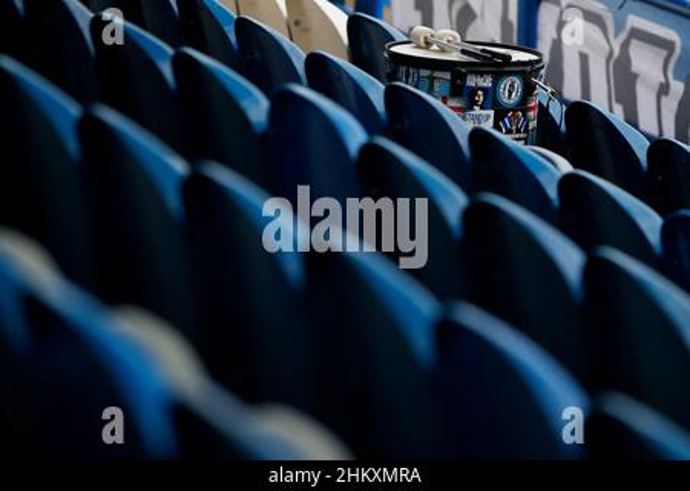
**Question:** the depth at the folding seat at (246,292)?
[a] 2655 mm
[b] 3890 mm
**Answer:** a

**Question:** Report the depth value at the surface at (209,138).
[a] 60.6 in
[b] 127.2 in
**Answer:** b

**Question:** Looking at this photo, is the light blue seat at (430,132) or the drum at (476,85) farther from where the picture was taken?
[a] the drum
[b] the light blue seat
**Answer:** a

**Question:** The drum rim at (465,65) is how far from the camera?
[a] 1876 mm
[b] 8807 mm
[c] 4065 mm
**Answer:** c

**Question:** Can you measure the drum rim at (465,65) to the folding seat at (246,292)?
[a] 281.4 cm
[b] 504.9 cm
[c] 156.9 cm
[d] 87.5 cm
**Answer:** c

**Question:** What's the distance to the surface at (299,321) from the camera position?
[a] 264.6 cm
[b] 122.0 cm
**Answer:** a

